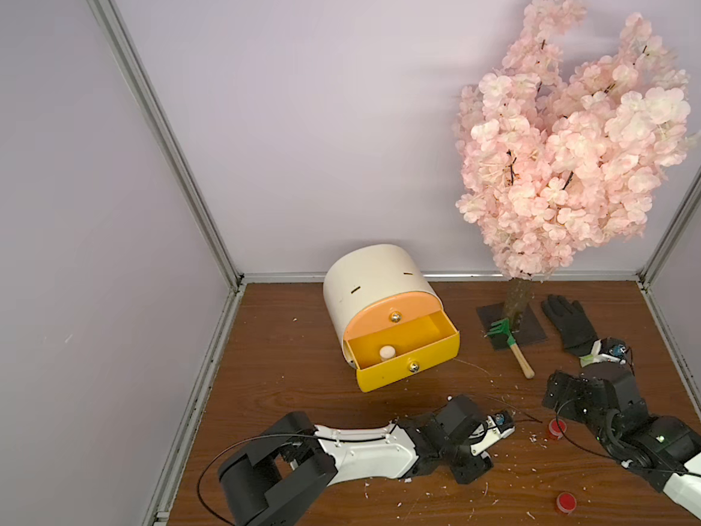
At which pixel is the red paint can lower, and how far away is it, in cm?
(566, 501), 81.4 cm
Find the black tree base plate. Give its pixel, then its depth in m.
(528, 330), 1.105 m
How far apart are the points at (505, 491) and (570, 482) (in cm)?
13.4
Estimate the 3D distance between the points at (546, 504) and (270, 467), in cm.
57.5
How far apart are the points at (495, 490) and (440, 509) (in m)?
0.116
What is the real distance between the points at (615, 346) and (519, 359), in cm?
36.1
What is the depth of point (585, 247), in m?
0.802
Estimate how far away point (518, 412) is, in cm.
96.5
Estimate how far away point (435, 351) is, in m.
0.862
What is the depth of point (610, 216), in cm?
72.4
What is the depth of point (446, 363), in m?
0.939
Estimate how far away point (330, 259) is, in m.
0.949
